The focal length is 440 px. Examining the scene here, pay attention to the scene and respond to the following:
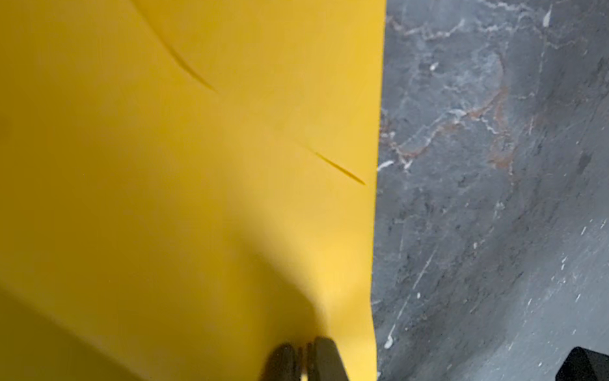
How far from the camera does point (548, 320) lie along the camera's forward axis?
262 millimetres

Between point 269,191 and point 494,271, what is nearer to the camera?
point 269,191

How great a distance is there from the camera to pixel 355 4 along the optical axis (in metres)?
0.067

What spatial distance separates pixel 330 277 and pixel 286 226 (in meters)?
0.021

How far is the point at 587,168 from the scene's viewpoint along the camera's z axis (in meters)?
0.187

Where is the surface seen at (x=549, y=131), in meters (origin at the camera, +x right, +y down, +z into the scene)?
(0.081, -0.019, 0.143)

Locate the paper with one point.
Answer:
[19,56]

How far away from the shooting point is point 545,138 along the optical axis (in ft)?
0.471

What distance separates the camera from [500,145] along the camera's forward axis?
125 mm

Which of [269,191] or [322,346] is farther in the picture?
[322,346]

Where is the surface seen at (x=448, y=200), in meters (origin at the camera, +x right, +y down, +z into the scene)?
(0.039, 0.002, 0.119)

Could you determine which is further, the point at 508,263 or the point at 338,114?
the point at 508,263

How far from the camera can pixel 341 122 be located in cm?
7.7

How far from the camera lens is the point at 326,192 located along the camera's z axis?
8.3cm

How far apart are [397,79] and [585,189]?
0.160m

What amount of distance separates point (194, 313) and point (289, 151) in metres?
0.029

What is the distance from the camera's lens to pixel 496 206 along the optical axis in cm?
14.2

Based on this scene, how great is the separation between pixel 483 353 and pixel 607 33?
0.431ft
